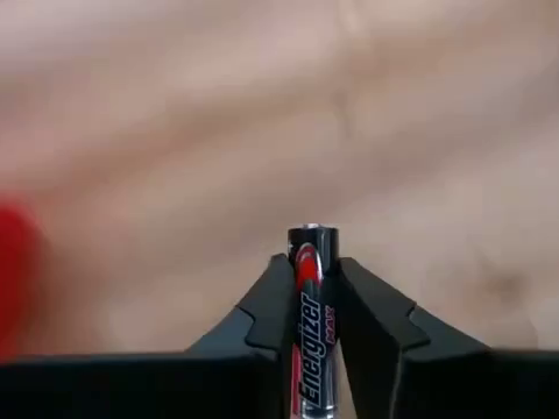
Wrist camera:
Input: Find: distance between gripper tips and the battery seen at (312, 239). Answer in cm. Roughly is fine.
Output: Distance is 2 cm.
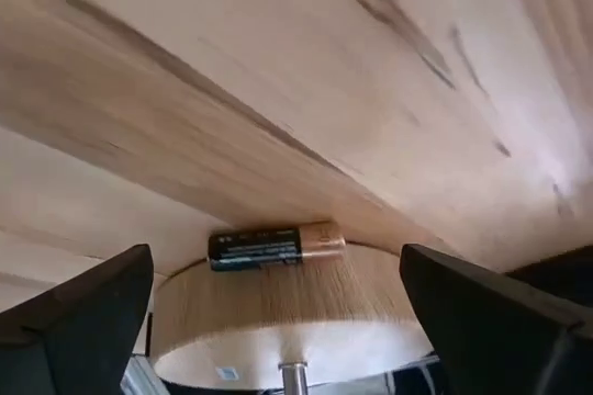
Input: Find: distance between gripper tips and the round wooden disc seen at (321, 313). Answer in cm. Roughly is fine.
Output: Distance is 4 cm.
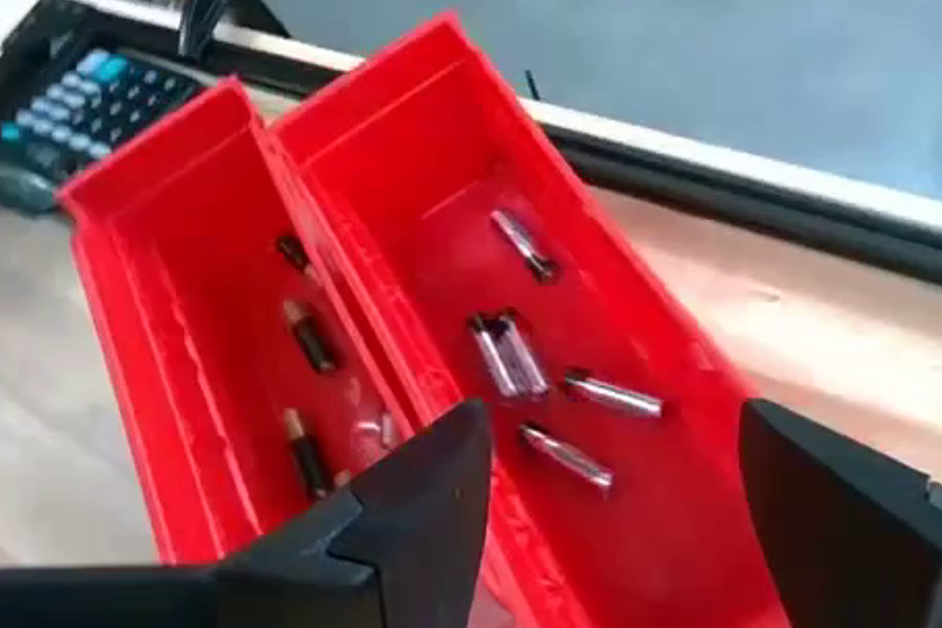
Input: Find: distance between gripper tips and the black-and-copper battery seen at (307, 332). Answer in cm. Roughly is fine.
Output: Distance is 30 cm.
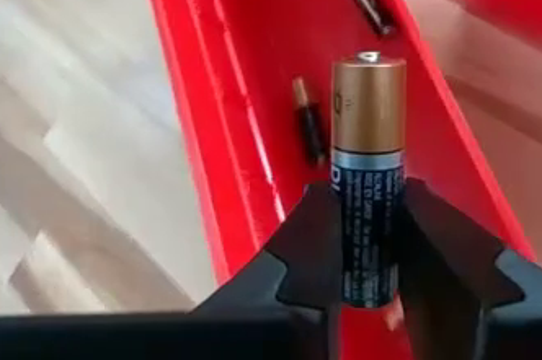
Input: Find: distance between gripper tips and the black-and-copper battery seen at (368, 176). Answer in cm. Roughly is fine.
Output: Distance is 2 cm.
